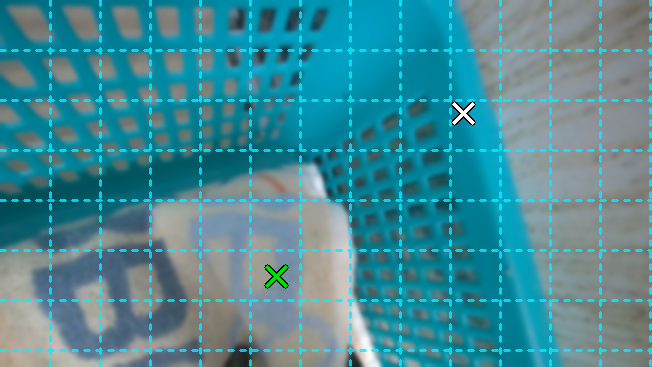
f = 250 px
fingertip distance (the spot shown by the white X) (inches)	4
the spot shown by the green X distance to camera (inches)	3
